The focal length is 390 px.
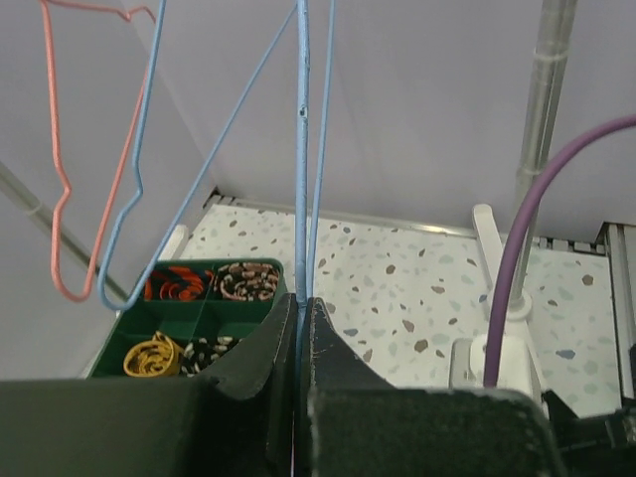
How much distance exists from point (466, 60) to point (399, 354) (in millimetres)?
388

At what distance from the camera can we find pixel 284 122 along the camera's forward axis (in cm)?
66.2

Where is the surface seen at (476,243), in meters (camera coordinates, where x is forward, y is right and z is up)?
(0.618, 0.244, -0.004)

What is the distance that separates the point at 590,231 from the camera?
0.601 metres

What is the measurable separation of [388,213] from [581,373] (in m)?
0.392

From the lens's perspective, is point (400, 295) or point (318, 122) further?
point (318, 122)

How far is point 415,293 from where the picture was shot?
1.906 ft

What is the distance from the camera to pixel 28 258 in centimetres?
52.9

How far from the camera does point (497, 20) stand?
1.417 ft

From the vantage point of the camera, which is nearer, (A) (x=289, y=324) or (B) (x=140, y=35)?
(A) (x=289, y=324)

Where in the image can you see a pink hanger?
(63, 200)

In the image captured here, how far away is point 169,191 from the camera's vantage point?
746 millimetres

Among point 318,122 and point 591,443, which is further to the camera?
point 318,122

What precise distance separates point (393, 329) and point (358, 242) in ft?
0.572

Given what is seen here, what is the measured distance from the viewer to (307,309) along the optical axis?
0.125m

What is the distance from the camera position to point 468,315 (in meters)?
0.541

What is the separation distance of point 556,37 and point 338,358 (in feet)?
0.935

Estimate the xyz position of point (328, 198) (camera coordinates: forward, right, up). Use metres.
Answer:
(0.764, 0.008, 0.085)
